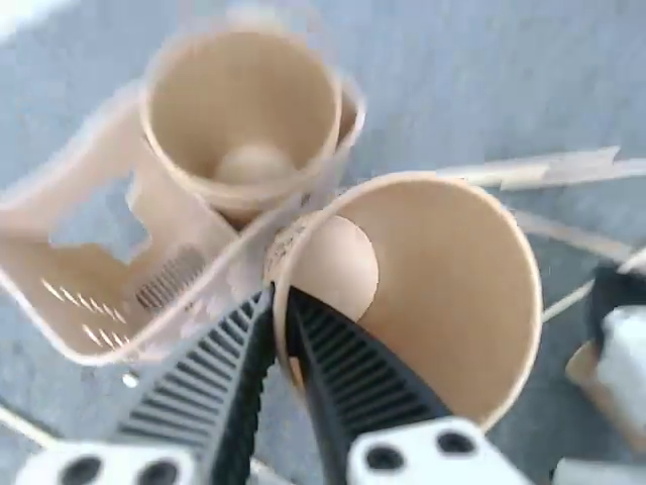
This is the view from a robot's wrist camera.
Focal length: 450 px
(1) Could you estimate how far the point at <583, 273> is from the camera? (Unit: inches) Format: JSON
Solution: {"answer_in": 13.4}
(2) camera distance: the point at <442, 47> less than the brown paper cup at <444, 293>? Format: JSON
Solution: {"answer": false}
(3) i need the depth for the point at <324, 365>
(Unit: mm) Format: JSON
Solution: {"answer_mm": 101}
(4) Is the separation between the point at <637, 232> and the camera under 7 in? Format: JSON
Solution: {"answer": false}
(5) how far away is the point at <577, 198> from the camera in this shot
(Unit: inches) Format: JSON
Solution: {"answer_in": 14.1}
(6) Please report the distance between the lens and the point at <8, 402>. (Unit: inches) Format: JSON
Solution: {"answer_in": 11.6}
